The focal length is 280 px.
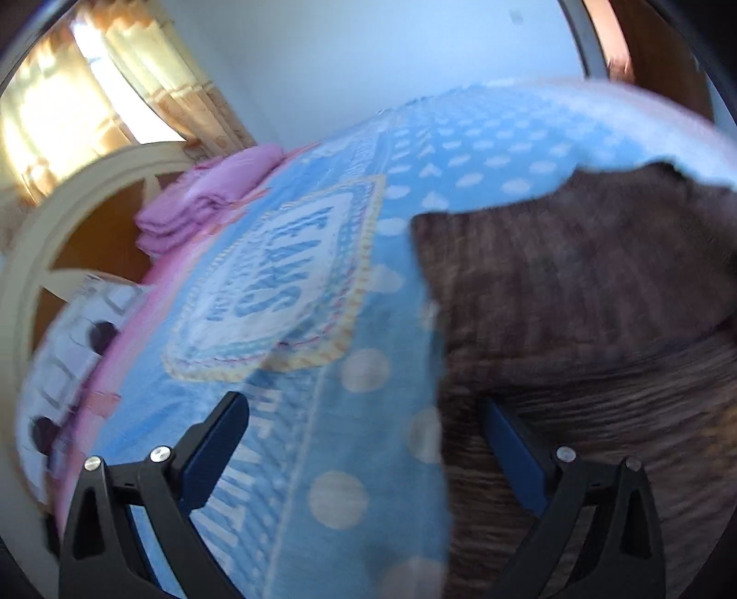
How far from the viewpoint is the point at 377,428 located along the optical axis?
0.421 feet

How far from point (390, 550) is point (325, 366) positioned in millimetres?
112

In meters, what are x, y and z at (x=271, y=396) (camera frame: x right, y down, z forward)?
(-0.057, 0.053, 0.171)

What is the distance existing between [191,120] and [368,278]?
4.823ft

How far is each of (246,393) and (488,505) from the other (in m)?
0.164

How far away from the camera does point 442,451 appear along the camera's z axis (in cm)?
10.6

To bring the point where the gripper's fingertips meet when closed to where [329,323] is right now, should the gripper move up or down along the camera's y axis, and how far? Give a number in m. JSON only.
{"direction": "up", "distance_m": 0.029}

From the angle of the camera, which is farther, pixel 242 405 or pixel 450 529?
pixel 242 405

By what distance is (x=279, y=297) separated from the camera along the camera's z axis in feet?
0.833

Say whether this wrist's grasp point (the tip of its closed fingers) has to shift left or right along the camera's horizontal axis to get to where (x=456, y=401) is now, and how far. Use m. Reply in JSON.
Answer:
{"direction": "right", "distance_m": 0.042}

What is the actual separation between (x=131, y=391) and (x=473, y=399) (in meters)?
0.385

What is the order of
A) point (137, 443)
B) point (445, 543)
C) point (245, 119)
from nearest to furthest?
point (445, 543)
point (137, 443)
point (245, 119)

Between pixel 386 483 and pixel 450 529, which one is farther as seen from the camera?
pixel 386 483

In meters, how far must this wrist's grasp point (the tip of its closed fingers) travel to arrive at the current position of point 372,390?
0.017

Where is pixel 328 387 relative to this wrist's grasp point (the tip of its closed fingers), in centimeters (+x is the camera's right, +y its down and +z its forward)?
(-1.8, 0.7, 2.7)

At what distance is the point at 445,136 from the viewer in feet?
1.274

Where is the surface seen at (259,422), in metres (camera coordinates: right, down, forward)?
(-0.063, 0.068, 0.160)

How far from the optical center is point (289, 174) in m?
0.654

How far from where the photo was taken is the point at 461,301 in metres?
0.142

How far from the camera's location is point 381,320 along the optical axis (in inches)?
6.94

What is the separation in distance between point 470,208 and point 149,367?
0.408 m

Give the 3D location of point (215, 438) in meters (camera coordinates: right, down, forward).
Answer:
(-0.050, 0.043, 0.082)

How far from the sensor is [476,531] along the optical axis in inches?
2.98

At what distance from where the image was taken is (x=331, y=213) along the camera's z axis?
32.5 cm

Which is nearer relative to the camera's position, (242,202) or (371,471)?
(371,471)

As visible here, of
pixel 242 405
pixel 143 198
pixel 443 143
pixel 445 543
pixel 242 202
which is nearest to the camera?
pixel 445 543
